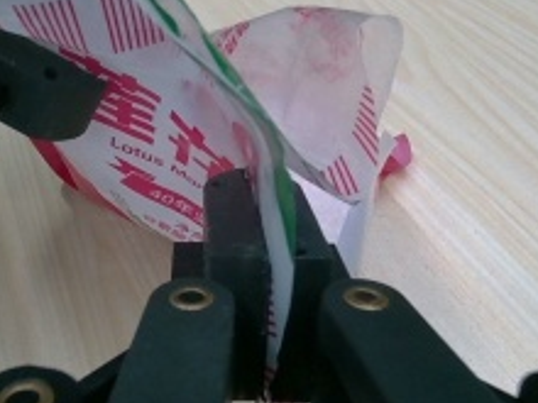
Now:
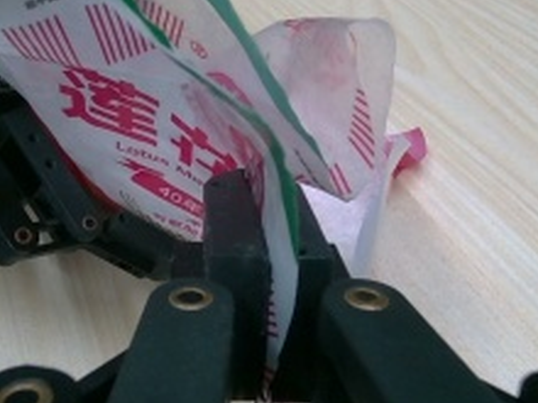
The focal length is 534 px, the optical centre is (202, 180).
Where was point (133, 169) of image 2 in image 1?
[126, 169]
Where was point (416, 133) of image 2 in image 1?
[402, 139]
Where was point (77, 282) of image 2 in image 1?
[61, 283]
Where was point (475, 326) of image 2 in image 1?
[457, 333]
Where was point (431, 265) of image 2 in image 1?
[415, 272]
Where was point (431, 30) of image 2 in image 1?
[418, 38]
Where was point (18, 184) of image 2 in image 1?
moved
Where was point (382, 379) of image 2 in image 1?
on the gripper
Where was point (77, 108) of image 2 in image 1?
moved
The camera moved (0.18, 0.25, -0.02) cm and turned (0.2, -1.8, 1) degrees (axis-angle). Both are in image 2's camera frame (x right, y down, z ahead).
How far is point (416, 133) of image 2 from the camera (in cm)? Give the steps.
Match in image 1: (402, 139)
Lens distortion: small
With the camera's turn undone = (402, 139) rotated by (-0.2, 1.8, -1) degrees = (421, 137)
Disparity in x = 421 − 416 = 5 px, too small to triangulate
Depth by eye ≈ 23.3 cm
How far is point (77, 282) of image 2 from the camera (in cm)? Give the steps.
Match in image 1: (61, 283)
Lens distortion: small
With the camera's turn undone = (61, 283) rotated by (-0.2, 1.8, -1) degrees = (81, 286)
Disparity in x = 81 − 77 = 4 px, too small to triangulate
Depth by eye ≈ 21.5 cm
